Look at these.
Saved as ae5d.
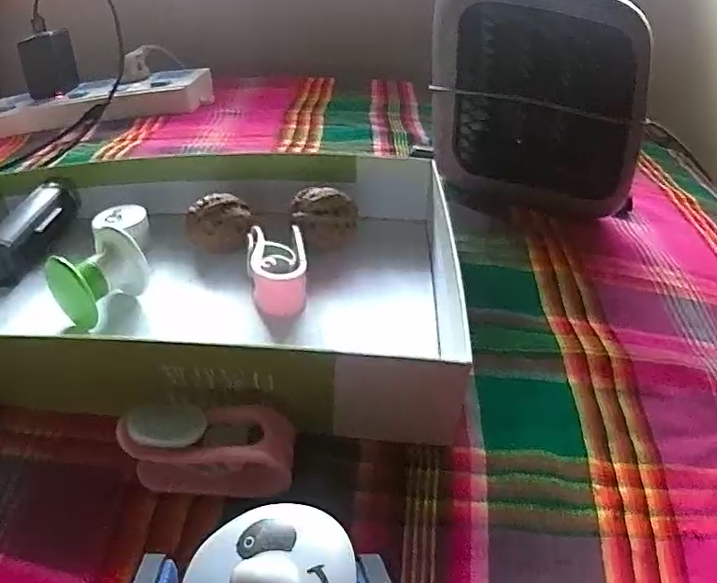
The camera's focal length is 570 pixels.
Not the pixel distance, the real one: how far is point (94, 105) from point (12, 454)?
38.6 centimeters
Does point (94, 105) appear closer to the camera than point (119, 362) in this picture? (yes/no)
no
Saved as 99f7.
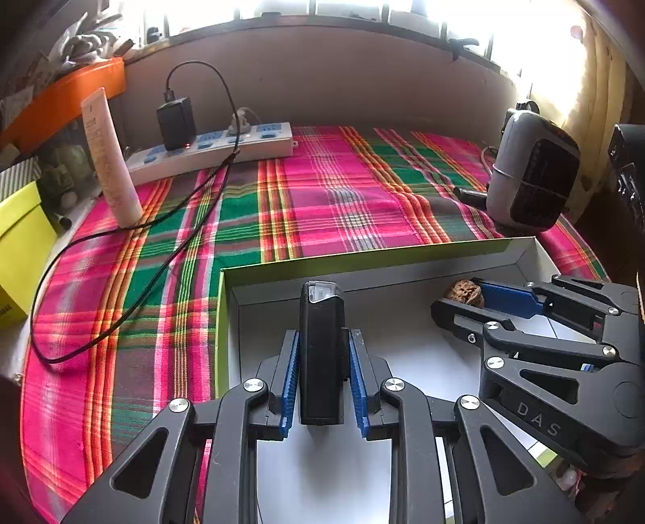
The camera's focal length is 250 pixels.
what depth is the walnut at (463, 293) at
13.1 centimeters
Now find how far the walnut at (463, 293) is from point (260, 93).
44.8 centimeters
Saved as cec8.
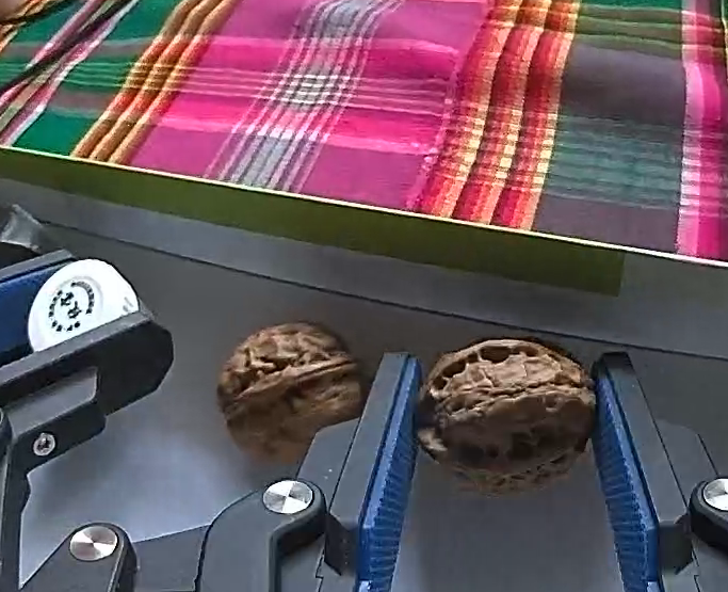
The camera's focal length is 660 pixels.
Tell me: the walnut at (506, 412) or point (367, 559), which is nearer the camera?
point (367, 559)
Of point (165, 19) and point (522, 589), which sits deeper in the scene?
point (165, 19)
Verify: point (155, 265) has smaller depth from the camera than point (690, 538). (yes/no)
no
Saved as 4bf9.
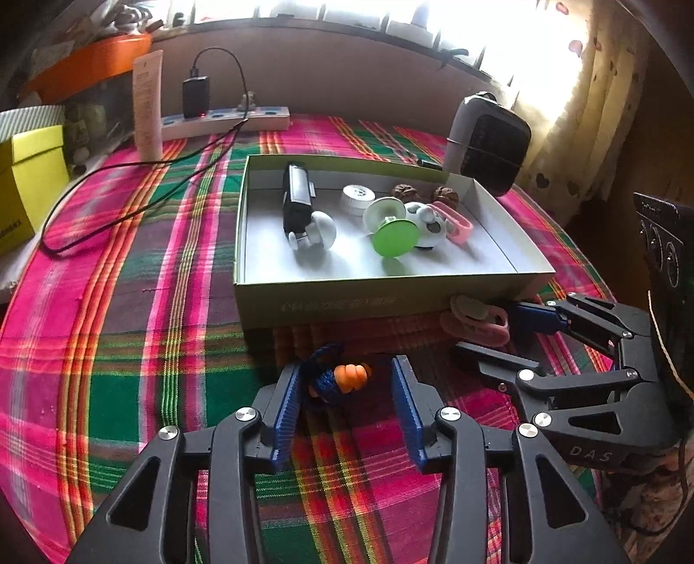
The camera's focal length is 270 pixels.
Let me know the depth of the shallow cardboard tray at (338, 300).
12.9 centimeters
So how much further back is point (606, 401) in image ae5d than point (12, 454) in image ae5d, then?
3.5 centimeters
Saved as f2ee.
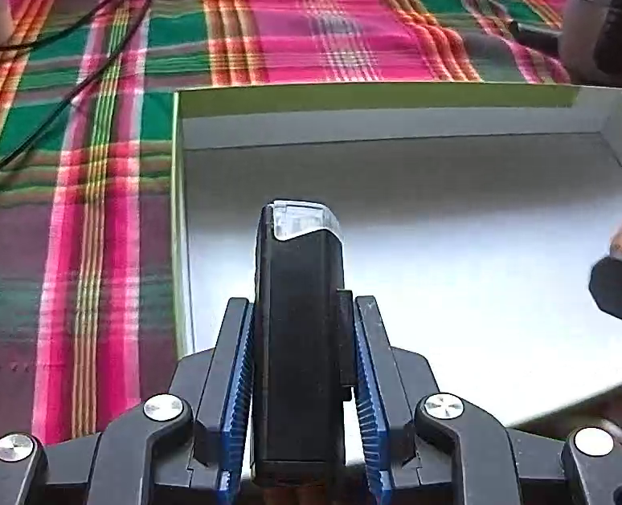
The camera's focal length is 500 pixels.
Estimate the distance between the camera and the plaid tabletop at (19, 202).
18.7 centimeters
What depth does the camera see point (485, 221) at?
20.7 centimeters
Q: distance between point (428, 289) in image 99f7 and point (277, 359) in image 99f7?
11.3 centimeters
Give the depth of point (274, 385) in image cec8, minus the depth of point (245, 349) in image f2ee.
2.2 centimeters
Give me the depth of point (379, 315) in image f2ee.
11.1 centimeters
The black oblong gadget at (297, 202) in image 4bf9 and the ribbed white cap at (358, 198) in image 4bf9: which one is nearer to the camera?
the black oblong gadget
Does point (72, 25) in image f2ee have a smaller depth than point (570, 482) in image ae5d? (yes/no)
no
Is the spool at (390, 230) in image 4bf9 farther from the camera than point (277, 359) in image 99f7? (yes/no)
yes
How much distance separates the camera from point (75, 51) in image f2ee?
24.7 centimeters
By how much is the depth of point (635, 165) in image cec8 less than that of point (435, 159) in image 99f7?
15.0 centimeters
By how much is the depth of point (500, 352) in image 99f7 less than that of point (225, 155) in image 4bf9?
18.0 centimeters
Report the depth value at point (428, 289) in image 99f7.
15.8 centimeters
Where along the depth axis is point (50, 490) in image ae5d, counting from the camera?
14.5 centimeters
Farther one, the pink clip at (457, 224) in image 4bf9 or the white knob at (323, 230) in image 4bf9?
the pink clip
